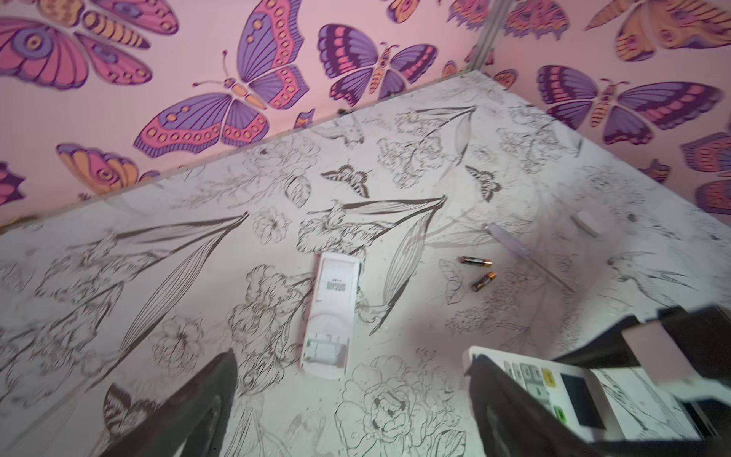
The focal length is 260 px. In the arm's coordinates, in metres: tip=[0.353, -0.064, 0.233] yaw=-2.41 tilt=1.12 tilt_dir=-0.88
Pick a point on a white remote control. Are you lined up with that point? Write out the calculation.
White remote control: pixel (328, 334)
Where the gripper would land if lowered vertically: (330, 413)
Error right in the picture ~ -0.006 m
Error up in the picture ~ 0.071 m
Picture right, in the arm's axes = (cos(yaw), sin(yaw)) = (cos(-2.41), sin(-2.41)) = (-0.744, -0.668)
Picture up, in the arm's axes = (-sin(yaw), cos(yaw)) = (0.668, -0.744)
Move = error right * picture right + error up * picture up = -0.006 * (-0.744, -0.668) + 0.071 * (0.668, -0.744) = (0.052, -0.049) m
Target = tip + move = (0.353, -0.064) + (0.052, -0.049) = (0.405, -0.113) m
Distance to move = sqrt(0.052**2 + (-0.049)**2) = 0.071 m
Lined up (within 0.02 m)? 0.071 >= 0.02, so no
